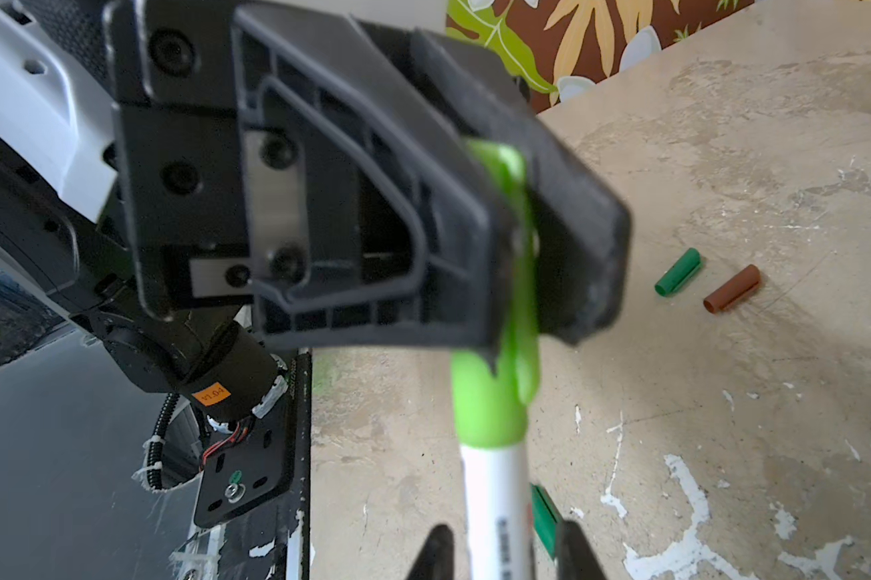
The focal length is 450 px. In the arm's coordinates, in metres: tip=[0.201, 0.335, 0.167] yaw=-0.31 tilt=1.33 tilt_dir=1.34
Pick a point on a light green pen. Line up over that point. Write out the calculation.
Light green pen: at (493, 399)
Where the gripper would land: below the image
Error right in the image ≈ 0.015 m
Error up in the image ≈ 0.000 m
Image right, in the arm's axes = (cos(yaw), sin(yaw)) = (cos(-0.31), sin(-0.31)) = (0.952, -0.305)
Image up, in the arm's axes = (-sin(yaw), cos(yaw)) = (0.305, 0.952)
Move = error right × image right + error up × image up = 0.015 × (0.952, -0.305) + 0.000 × (0.305, 0.952) = (0.014, -0.005) m
Target = tip + move = (0.201, 0.335) + (0.014, -0.005) = (0.215, 0.330) m
Length of the move = √(0.014² + (-0.005)²) = 0.015 m
Lined up before moving (within 0.02 m)? 0.015 < 0.02, so yes
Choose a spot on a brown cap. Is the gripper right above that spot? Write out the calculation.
Brown cap: at (747, 279)
Where the gripper would land: below the image
Error right in the image ≈ 0.133 m
Error up in the image ≈ 0.194 m
Image right, in the arm's axes = (cos(yaw), sin(yaw)) = (cos(-0.31), sin(-0.31)) = (0.952, -0.305)
Image up, in the arm's axes = (-sin(yaw), cos(yaw)) = (0.305, 0.952)
Move = error right × image right + error up × image up = 0.133 × (0.952, -0.305) + 0.194 × (0.305, 0.952) = (0.186, 0.144) m
Target = tip + move = (0.201, 0.335) + (0.186, 0.144) = (0.387, 0.479) m
Length of the move = √(0.186² + 0.144²) = 0.235 m
Lined up (within 0.02 m)? 0.235 ≥ 0.02, so no
